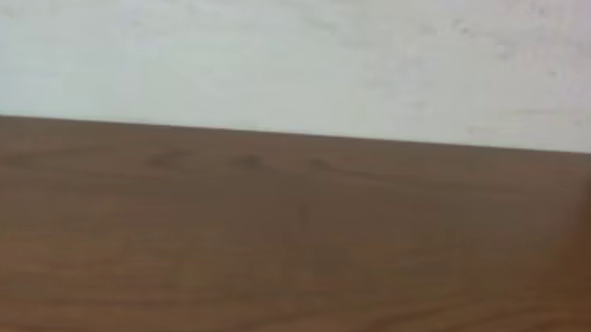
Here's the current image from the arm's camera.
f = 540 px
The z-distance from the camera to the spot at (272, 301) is 370 millimetres.
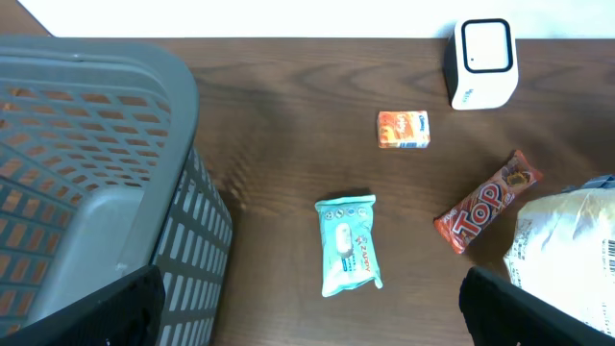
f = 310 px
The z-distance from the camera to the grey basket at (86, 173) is 411 millimetres.
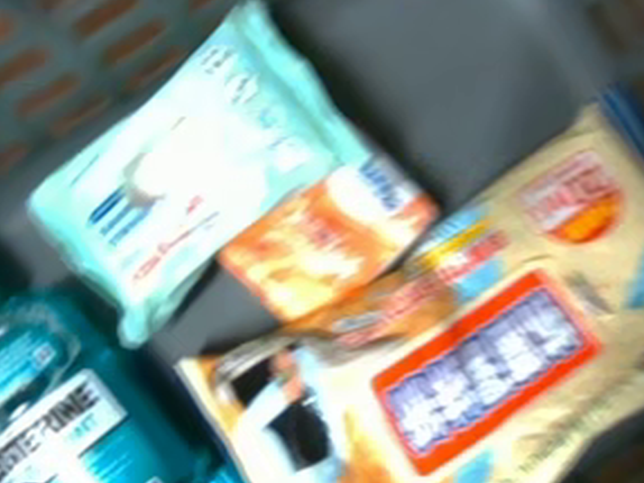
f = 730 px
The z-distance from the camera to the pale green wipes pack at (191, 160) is 279 millimetres.
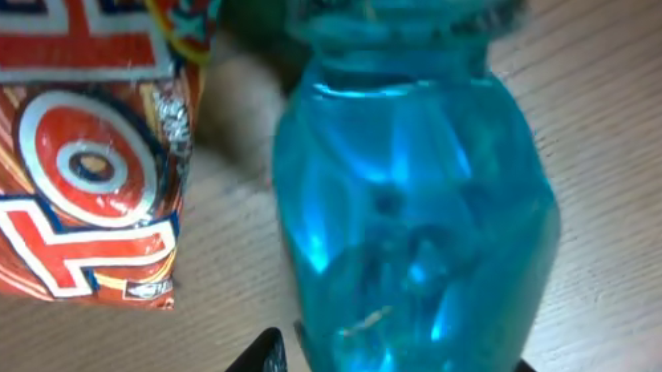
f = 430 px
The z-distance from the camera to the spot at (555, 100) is 108 millimetres.
